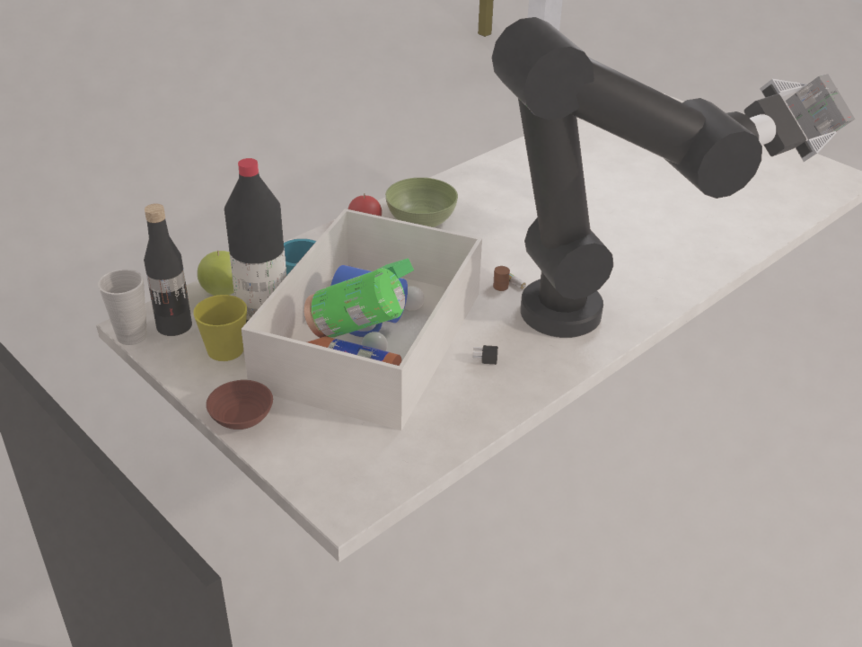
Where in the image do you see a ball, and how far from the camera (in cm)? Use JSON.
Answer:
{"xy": [375, 341], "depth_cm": 159.8}

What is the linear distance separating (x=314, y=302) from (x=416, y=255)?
28.4 centimetres

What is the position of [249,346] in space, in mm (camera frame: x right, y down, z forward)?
(-277, 35, 1504)

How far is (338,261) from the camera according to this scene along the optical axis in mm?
1788

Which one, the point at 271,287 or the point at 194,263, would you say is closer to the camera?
the point at 271,287

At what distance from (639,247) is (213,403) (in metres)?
0.886

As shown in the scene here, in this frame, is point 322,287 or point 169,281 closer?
point 169,281

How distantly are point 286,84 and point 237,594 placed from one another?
8.973ft

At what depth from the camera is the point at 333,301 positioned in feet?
5.013

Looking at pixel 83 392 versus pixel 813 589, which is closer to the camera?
pixel 813 589

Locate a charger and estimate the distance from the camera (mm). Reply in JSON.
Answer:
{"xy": [487, 354], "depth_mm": 1604}

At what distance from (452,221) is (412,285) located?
24.1 cm

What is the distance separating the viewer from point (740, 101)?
430.6 centimetres

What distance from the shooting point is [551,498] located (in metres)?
2.440

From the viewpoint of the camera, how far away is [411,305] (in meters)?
1.706

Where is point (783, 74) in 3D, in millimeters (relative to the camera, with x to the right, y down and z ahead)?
(1629, -1151, 4558)

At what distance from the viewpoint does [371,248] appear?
1796 millimetres

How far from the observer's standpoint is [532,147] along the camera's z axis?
1488 millimetres

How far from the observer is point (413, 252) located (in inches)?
69.55
